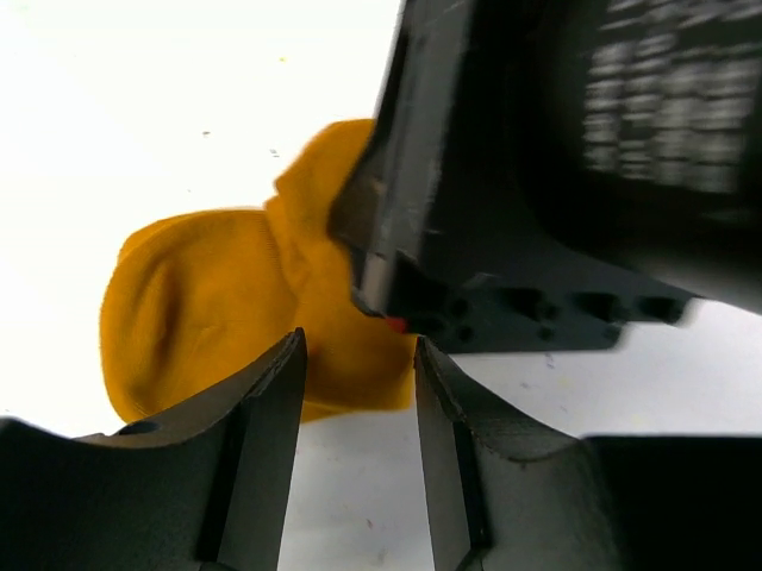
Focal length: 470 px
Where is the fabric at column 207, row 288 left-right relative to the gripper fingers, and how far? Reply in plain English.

The side offset from the fingertips to the fabric works out to 0.056 m left.

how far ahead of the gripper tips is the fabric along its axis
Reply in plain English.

Along where the gripper points, the separation between its tips and the fabric is 0.024 m.

